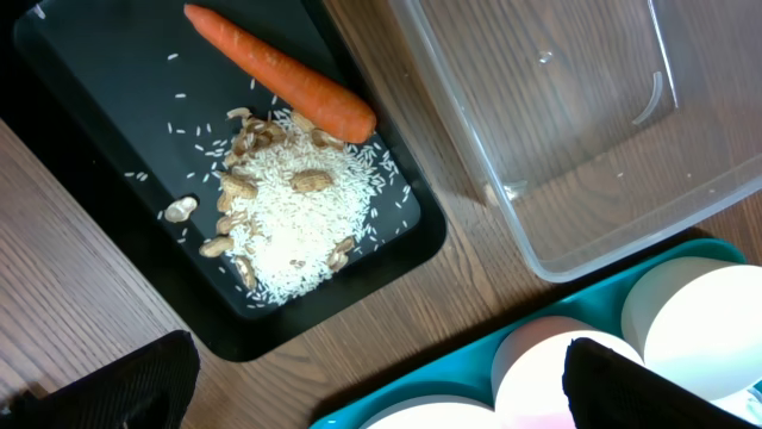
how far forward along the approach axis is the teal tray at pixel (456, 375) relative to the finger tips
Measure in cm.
17 cm.
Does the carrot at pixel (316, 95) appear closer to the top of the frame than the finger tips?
Yes.
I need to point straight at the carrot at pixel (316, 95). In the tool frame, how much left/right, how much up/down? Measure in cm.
Aligning the claw with the carrot at pixel (316, 95) in the gripper's frame takes 4 cm to the left and 3 cm up.
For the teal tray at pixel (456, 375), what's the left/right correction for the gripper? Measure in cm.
Close to 7 cm to the right.
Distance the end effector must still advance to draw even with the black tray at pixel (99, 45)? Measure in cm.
Around 19 cm forward.
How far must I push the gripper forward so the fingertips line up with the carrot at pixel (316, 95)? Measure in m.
About 0.17 m.
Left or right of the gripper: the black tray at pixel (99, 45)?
Looks like left.
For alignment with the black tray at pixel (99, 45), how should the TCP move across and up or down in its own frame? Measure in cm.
The sideways and vertical offset from the gripper's axis to the black tray at pixel (99, 45) is 18 cm to the left and 6 cm up.
